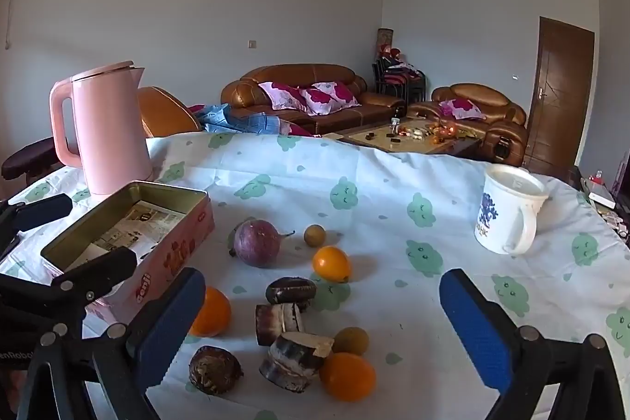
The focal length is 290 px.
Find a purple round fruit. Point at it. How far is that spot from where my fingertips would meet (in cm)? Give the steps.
Where the fingertips would meet: pixel (323, 267), depth ≈ 12.9 cm
Purple round fruit: pixel (256, 243), depth ≈ 27.3 cm
Ahead = object depth − fingertip depth = 27.3 − 12.9 = 14.4 cm
Right of the fingertips ≈ -6.5 cm
Down from the fingertips ≈ 1.8 cm
Total distance = √(ahead² + right² + down²) = √(14.4² + (-6.5)² + 1.8²) = 15.9 cm
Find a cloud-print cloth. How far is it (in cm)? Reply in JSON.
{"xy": [411, 171], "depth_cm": 43.8}
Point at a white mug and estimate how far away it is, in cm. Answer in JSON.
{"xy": [510, 212], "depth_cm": 28.7}
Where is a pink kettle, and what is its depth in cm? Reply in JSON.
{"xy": [105, 129], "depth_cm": 35.8}
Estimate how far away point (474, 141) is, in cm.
202.1
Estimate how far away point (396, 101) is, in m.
3.431
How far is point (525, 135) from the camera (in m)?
2.659
